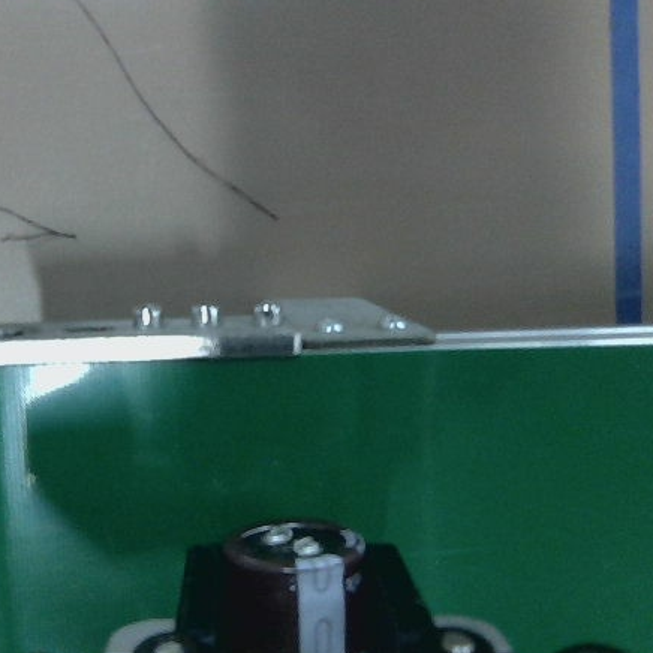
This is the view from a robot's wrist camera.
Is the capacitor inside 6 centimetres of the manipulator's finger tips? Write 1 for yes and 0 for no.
1
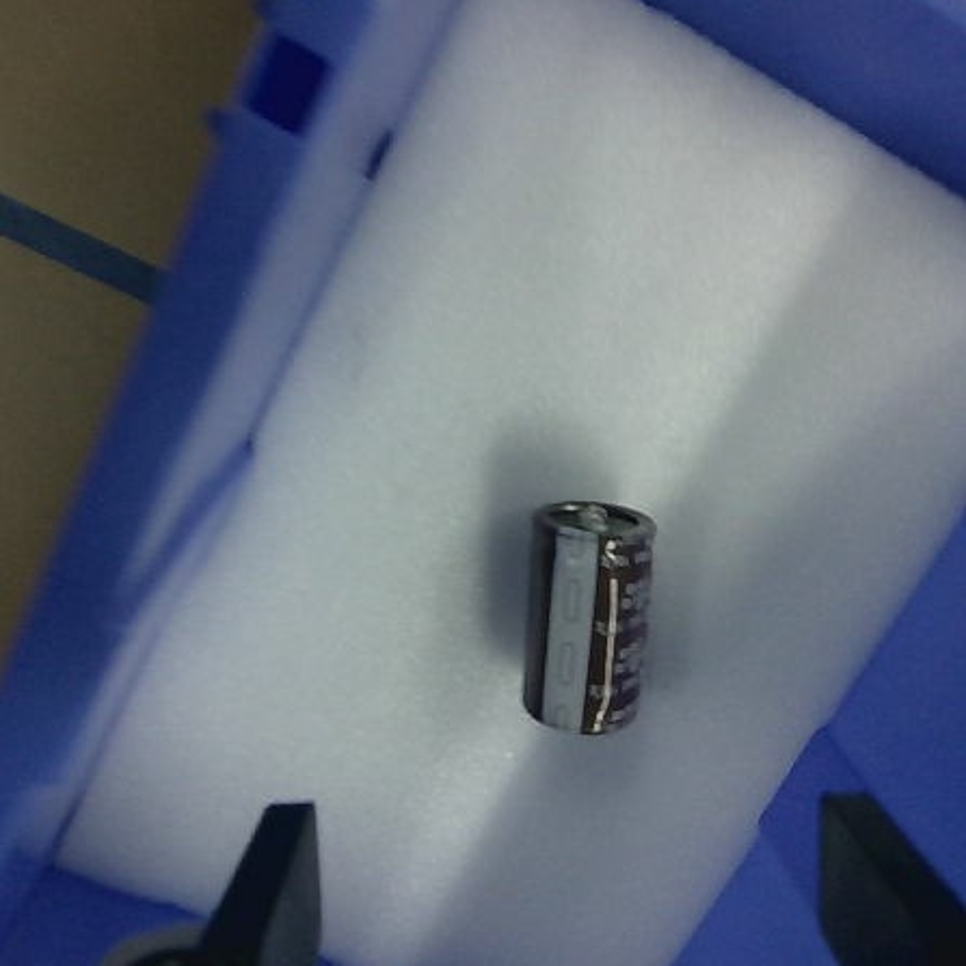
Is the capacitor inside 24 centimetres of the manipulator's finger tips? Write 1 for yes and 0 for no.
1
